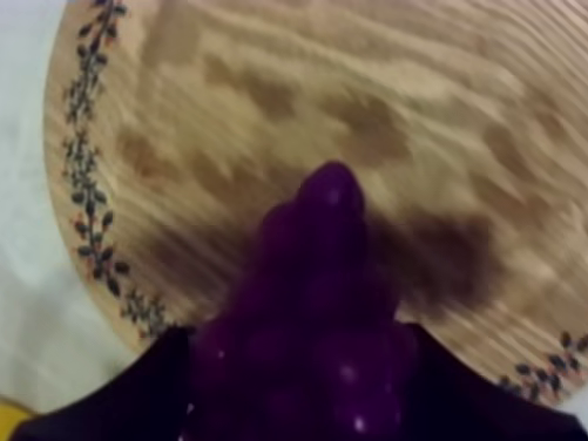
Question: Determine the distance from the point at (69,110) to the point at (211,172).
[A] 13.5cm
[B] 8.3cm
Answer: [B]

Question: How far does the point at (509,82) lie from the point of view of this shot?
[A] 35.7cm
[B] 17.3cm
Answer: [B]

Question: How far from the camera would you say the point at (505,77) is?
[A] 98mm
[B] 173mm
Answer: [B]

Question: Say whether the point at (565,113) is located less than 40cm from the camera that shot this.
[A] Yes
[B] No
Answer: [A]

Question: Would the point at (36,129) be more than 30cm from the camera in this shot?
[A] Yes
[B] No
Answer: [B]

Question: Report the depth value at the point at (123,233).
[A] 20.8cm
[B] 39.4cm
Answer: [A]

